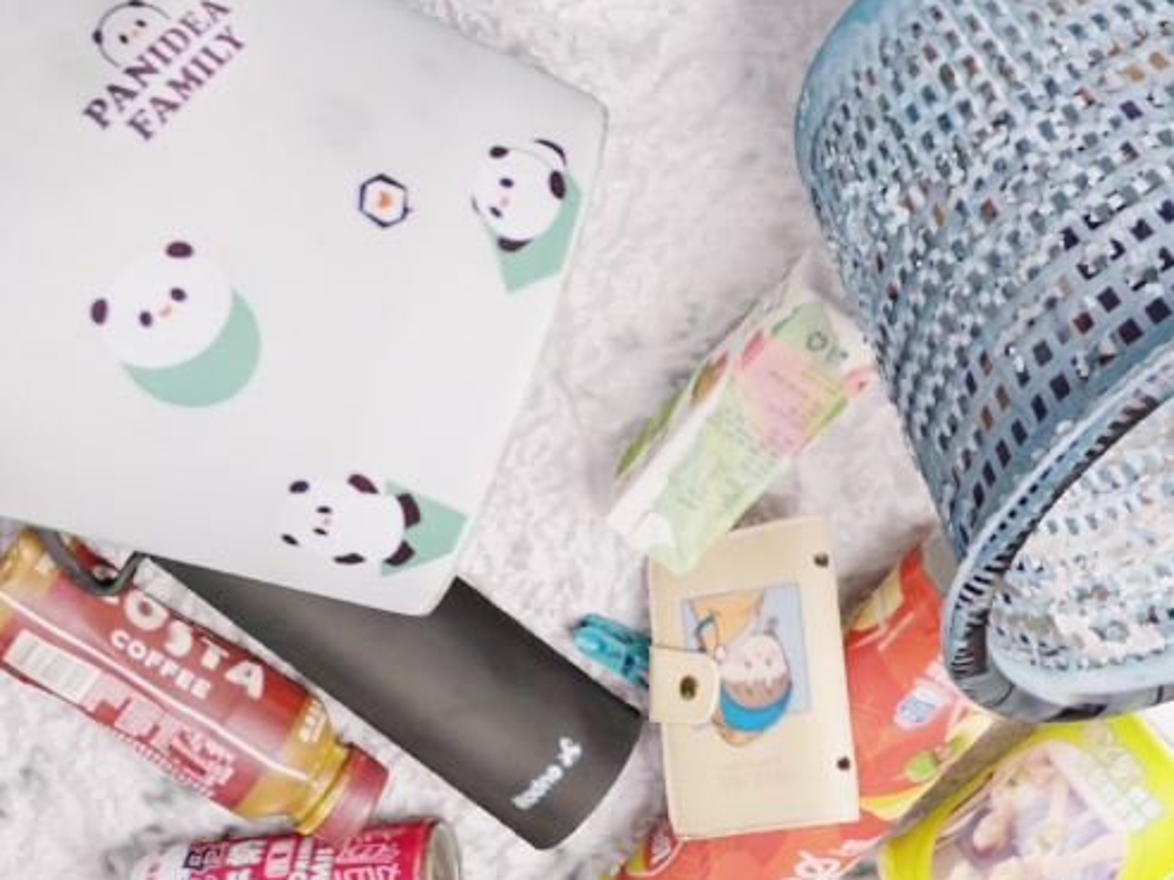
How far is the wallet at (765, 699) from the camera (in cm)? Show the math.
Edges: (733, 530), (763, 833)
Real size parallel to the image plane ≈ 11.5 cm
Size in the image = √((763 − 733)² + (833 − 530)²) = 304 px
Focal length ≈ 2190 px
Distance from the camera = focal length × real size / size in the image = 2190 × 11.5 / 304 = 82.8 cm
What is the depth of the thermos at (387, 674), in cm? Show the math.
Edges: (164, 562), (552, 847)
Real size parallel to the image plane ≈ 18.5 cm
Size in the image = √((552 − 164)² + (847 − 562)²) = 481 px
Distance from the camera = focal length × real size / size in the image = 2190 × 18.5 / 481 = 84.2 cm
